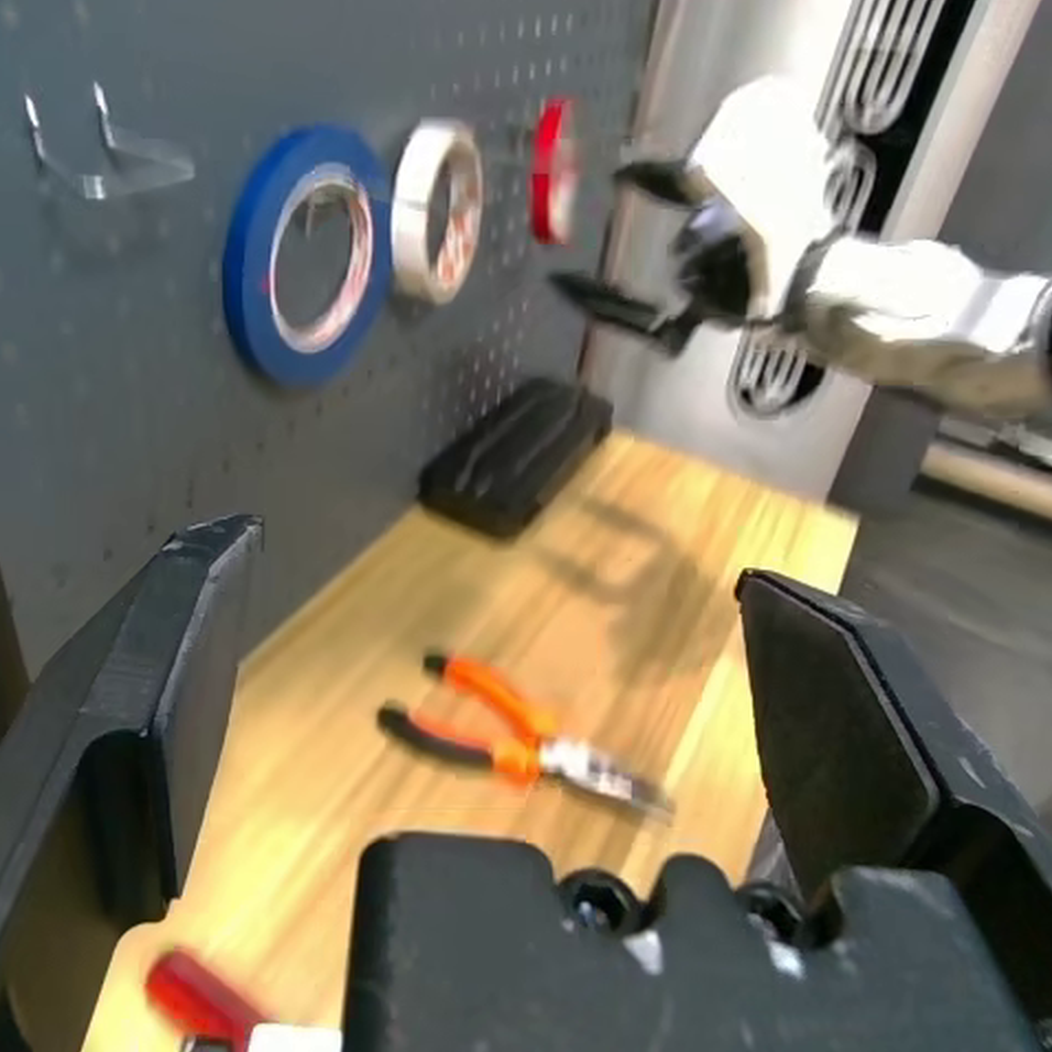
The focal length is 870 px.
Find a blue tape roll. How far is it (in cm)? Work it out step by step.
Pixel: (335, 150)
Endpoints: (307, 128), (307, 384)
Apparent span = 384 - 128 = 256 px
True span ≈ 11.3 cm
Depth = focal length × true span / apparent span = 870 × 11.3 / 256 = 38.4 cm
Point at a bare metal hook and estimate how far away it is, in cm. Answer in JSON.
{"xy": [150, 163], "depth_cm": 32.1}
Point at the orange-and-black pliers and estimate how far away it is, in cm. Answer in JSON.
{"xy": [535, 755], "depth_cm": 45.2}
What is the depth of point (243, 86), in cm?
35.0
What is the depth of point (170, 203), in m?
0.334
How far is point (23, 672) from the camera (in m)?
0.215
